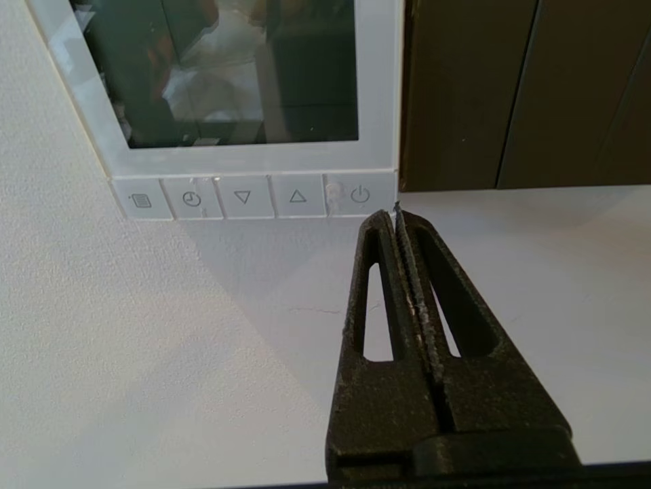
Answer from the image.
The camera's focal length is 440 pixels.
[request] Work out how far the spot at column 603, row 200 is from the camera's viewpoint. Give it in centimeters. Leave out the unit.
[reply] 14.3
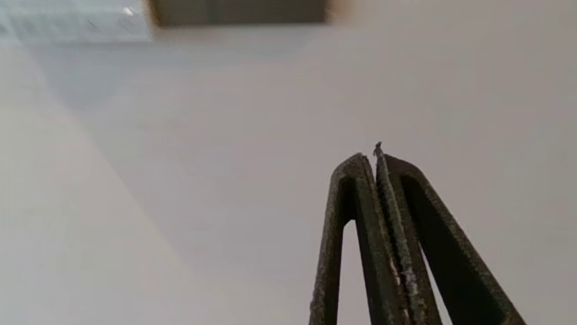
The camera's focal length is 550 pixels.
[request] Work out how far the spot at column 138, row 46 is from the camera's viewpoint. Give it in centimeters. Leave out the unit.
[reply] 29.6
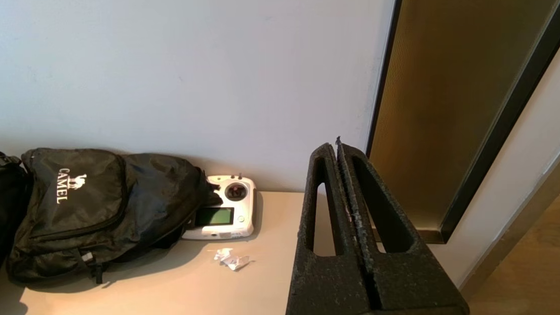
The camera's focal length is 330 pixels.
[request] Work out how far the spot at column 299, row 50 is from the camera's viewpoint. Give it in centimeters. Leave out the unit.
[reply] 56.9
